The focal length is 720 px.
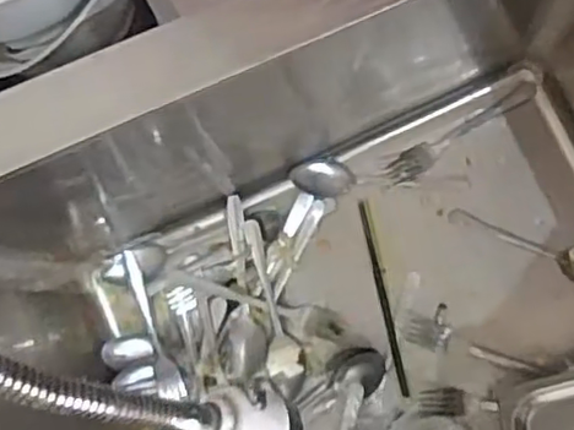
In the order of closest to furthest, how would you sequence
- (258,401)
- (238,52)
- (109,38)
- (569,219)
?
(258,401), (238,52), (109,38), (569,219)

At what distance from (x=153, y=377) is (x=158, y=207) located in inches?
6.32

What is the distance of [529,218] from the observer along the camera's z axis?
0.691m

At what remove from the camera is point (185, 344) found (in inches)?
29.07

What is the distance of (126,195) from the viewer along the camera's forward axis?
685 mm

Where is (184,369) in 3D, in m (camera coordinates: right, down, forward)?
(-0.092, 0.145, 0.734)

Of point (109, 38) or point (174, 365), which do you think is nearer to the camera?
point (109, 38)

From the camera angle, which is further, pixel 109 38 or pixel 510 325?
pixel 510 325

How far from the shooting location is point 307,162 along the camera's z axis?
719mm

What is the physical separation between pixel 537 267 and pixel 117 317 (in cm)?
40.9

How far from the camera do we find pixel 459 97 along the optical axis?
27.71 inches

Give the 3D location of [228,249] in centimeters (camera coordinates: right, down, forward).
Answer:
(-5.3, 3.2, 74.1)

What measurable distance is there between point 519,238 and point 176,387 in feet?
1.183

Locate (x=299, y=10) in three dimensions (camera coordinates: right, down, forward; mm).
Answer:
(9, -128, 443)

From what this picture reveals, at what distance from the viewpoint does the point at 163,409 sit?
0.373 meters

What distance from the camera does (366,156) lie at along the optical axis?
2.359 feet

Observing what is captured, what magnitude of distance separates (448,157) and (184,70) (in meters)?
0.340

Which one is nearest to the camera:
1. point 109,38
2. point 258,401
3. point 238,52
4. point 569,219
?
point 258,401

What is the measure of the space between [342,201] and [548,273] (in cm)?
21.6

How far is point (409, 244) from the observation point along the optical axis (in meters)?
0.713

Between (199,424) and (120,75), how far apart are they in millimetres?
209

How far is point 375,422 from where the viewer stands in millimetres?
695

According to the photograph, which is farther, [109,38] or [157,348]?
[157,348]
